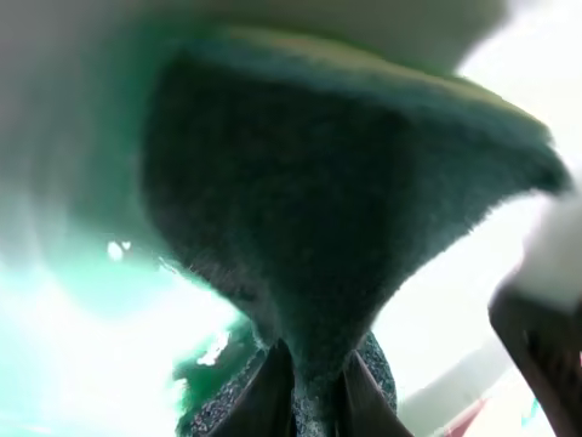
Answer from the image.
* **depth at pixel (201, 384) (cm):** 11.8
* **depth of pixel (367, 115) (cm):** 8.6
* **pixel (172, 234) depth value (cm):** 8.9
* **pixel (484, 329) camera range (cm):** 14.8
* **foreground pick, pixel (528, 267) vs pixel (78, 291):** pixel (78, 291)
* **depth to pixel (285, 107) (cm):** 8.3
